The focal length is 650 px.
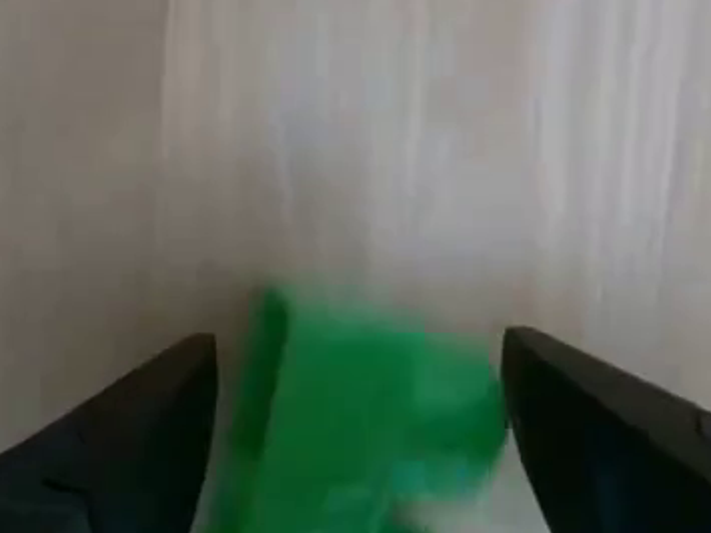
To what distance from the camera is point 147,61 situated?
0.103 m

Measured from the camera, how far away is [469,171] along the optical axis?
11.2 cm

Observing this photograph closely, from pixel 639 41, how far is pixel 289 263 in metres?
0.071

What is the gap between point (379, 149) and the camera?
110mm

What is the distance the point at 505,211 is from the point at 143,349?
66 millimetres

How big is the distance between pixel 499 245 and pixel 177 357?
0.188 ft

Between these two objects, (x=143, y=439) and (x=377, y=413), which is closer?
(x=143, y=439)

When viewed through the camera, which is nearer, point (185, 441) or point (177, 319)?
point (185, 441)

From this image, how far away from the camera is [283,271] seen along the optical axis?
10.9 cm

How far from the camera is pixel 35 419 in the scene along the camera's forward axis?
0.106 meters

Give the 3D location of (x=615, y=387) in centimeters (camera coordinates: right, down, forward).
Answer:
(3.3, 1.5, 8.6)

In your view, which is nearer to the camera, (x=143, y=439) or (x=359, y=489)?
(x=143, y=439)

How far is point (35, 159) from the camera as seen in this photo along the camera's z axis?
102 millimetres

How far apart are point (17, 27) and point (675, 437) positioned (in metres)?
0.110

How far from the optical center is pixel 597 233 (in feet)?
0.380

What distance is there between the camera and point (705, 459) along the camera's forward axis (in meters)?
0.068

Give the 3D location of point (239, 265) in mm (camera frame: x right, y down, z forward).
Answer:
(-20, 0, 108)

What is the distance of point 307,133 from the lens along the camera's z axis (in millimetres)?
108

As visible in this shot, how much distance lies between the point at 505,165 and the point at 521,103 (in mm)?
11

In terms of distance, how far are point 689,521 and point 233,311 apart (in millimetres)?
70

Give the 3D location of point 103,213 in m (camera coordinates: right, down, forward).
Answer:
(-0.042, -0.009, 0.105)
